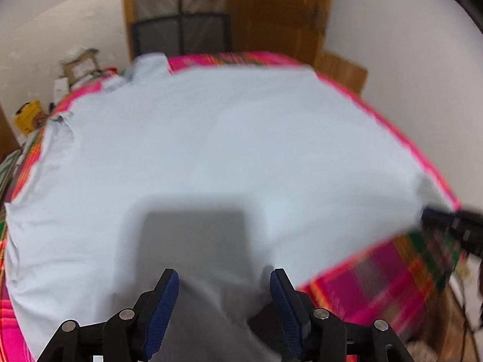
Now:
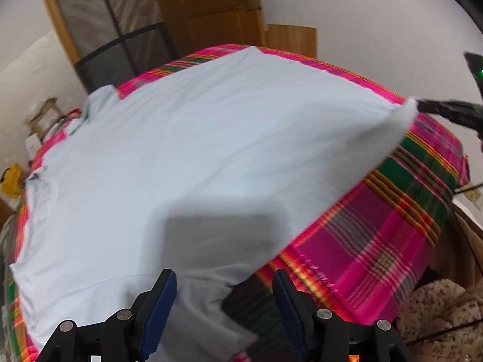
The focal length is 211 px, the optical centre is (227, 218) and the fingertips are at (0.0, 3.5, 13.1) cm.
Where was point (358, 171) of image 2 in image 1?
[386, 227]
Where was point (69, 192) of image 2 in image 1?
[89, 148]
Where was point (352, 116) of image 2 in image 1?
[389, 173]
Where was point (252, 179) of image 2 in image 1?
[285, 205]
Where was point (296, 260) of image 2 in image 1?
[322, 290]
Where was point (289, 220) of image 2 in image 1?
[318, 255]
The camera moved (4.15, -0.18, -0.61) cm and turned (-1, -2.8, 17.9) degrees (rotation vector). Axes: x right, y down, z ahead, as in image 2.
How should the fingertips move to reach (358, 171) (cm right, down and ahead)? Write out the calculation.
Match in image 1: (386, 227)
Lens distortion: too large to triangulate
Depth: about 17.0 cm
Right of the camera: about 12.5 cm
Down from the camera: about -4.5 cm
Offset = (right, down, depth) - fingertips = (12.5, -4.5, 17.0) - (0.0, 3.5, 13.1) = (12.5, -8.0, 3.9) cm
Between the fingers? no
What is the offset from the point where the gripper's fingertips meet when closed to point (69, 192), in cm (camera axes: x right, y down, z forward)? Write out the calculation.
Match in image 1: (89, 148)
Lens distortion: too large to triangulate
Depth: about 23.6 cm
Right of the camera: about -22.5 cm
Down from the camera: about -3.7 cm
Offset = (right, down, depth) - fingertips = (-22.5, -3.7, 23.6) - (0.0, 3.5, 13.1) = (-22.5, -7.2, 10.5) cm
Between the fingers? no
